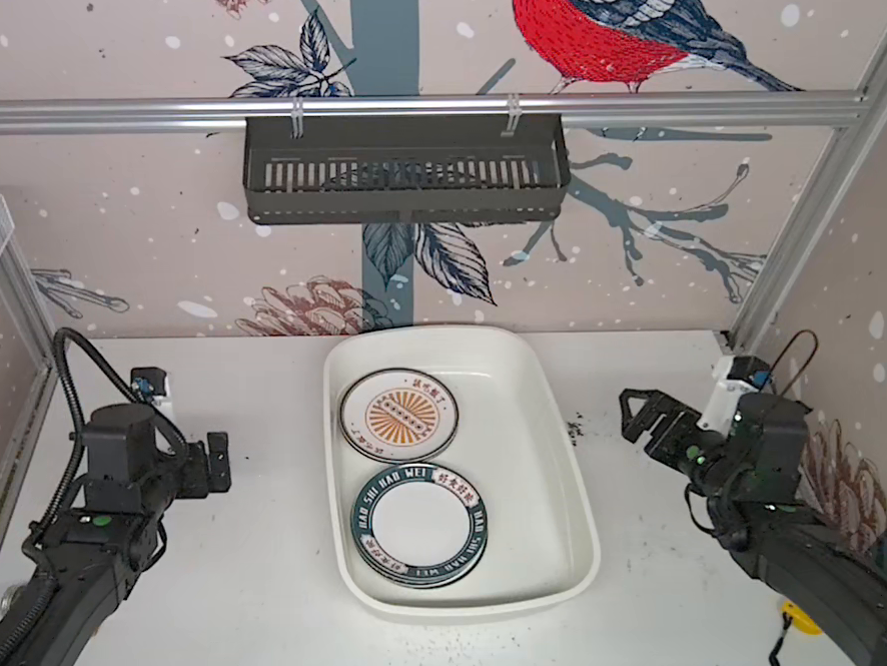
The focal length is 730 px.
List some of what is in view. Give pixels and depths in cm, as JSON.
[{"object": "orange sunburst plate", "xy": [388, 414], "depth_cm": 111.7}, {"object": "black hanging wire basket", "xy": [354, 182], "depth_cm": 107.3}, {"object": "white plastic bin", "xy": [544, 552], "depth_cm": 96.7}]
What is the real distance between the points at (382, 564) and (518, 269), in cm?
54.2
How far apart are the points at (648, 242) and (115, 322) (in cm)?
88.0
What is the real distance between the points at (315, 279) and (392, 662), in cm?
61.1
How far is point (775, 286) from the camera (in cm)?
116.8
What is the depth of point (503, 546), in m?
0.986
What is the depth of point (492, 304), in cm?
123.5
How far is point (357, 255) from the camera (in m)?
1.148
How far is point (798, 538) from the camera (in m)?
0.612
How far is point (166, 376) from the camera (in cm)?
77.9
